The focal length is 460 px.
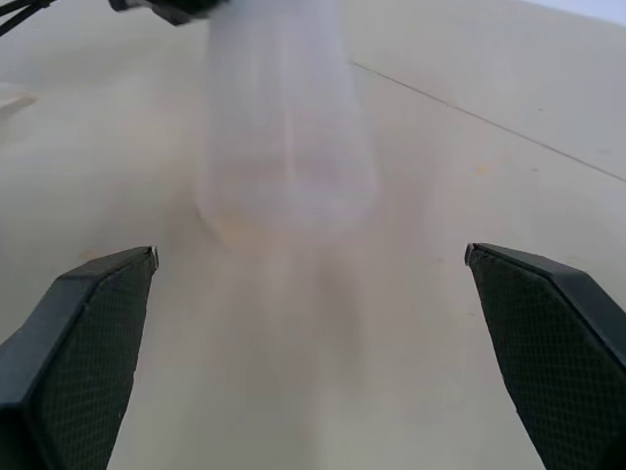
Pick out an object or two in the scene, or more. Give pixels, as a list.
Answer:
- held bottle (282, 133)

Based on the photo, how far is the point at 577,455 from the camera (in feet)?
0.219

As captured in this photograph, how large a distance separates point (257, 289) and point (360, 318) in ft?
0.183

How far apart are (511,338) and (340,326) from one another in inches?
5.65

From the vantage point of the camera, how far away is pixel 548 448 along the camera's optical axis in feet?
0.241

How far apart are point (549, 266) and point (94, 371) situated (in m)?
0.075

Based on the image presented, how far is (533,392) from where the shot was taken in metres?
0.077

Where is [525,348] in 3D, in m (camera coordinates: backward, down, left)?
(-0.080, 0.020, -0.037)

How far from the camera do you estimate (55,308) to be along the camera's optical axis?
64 millimetres

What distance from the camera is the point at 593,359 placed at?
6.4 centimetres

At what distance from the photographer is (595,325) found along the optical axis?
0.065 m

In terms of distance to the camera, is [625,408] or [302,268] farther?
[302,268]

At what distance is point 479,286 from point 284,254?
0.168 m

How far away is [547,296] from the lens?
73 millimetres

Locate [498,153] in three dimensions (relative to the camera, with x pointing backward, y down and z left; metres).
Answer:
(-0.354, -0.062, -0.142)

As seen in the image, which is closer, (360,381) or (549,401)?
(549,401)

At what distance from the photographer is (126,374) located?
8.0 cm

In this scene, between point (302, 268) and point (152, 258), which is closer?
point (152, 258)
